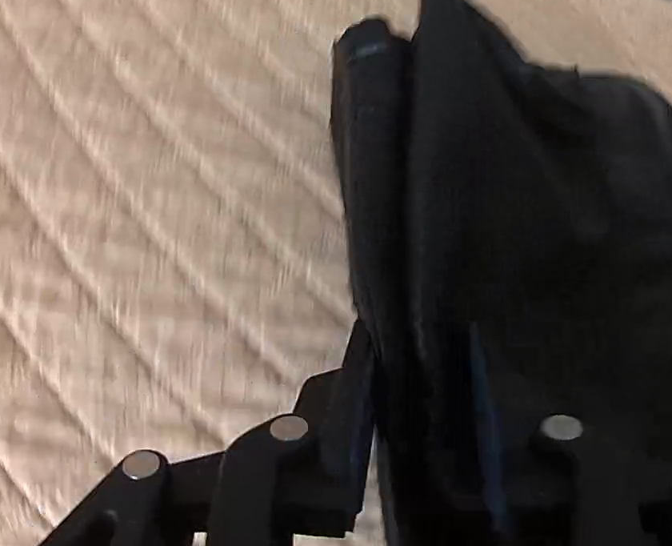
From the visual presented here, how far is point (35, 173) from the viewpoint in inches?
5.71

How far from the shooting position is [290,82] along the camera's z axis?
0.20 m

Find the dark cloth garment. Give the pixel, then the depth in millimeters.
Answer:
[550,217], 152 millimeters

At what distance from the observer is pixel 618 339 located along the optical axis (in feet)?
0.48

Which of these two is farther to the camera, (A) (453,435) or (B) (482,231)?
(B) (482,231)

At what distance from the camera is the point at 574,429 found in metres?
0.07

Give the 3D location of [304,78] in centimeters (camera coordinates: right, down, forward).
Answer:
(-1.5, -8.2, 20.0)

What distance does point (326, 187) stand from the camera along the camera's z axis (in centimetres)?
18.3

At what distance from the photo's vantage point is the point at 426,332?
0.12 metres

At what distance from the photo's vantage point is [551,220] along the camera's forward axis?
0.15 m

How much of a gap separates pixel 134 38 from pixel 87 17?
1.01 inches

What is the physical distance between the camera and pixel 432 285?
129 millimetres

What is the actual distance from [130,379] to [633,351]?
0.16 m

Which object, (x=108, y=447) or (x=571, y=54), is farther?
(x=571, y=54)

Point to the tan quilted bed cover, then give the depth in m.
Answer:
[70,137], 0.154 m

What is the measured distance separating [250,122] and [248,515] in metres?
0.15

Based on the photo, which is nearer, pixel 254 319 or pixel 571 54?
pixel 254 319

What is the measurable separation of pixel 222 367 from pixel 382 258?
0.06 meters

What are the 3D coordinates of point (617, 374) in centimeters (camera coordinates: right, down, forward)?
(9.2, 3.7, 14.3)
